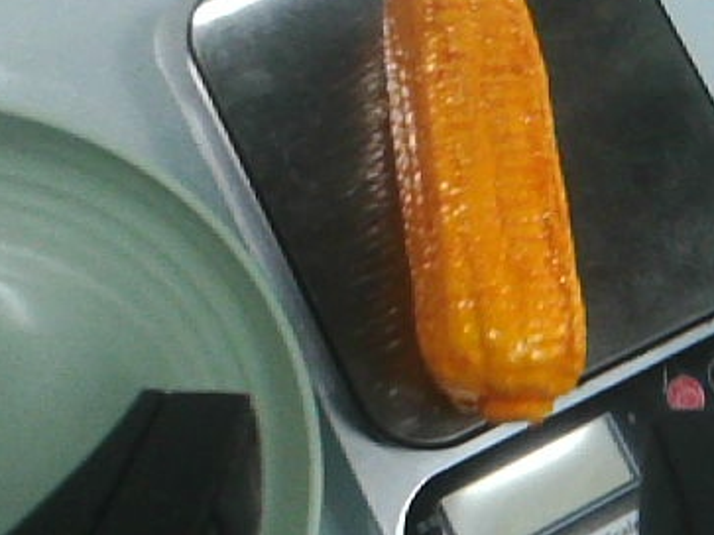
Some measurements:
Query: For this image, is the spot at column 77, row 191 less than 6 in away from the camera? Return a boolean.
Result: False
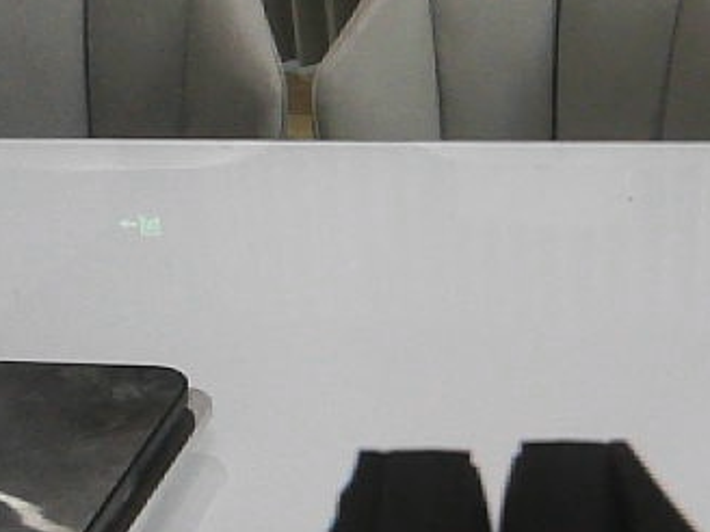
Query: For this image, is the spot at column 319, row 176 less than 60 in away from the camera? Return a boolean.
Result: True
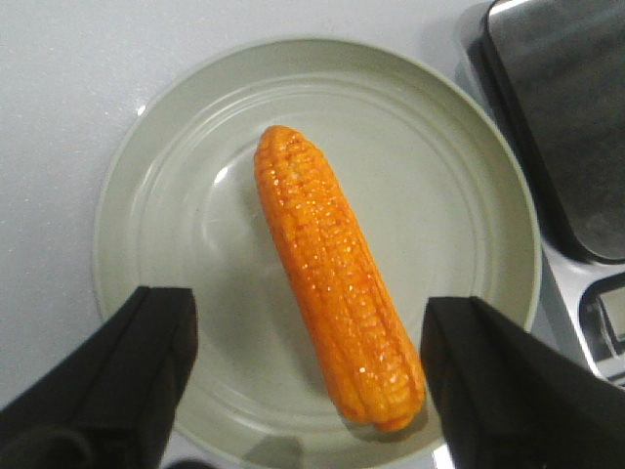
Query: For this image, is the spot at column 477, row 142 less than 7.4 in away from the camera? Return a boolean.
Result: False
